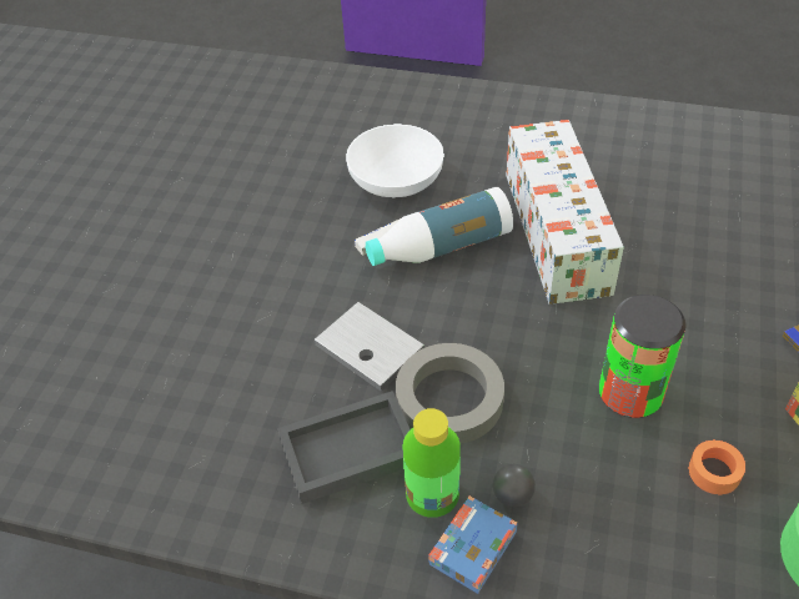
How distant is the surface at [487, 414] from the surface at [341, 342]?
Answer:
18.6 cm
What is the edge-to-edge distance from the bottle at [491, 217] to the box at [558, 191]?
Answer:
1.9 cm
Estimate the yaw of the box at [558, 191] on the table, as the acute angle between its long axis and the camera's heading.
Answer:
5°
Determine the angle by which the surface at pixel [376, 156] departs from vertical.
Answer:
54°
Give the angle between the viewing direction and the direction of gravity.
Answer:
41°
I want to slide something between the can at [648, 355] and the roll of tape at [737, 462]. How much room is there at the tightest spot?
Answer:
5.7 cm
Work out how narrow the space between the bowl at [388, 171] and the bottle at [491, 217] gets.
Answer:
4.5 cm
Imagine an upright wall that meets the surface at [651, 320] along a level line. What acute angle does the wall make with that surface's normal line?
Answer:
0°
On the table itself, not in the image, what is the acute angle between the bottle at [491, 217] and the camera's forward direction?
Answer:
70°
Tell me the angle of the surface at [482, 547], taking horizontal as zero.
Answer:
0°
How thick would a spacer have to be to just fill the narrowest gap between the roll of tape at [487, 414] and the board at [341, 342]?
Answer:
0.6 cm
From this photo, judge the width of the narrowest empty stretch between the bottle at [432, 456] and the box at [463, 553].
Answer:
1.1 cm
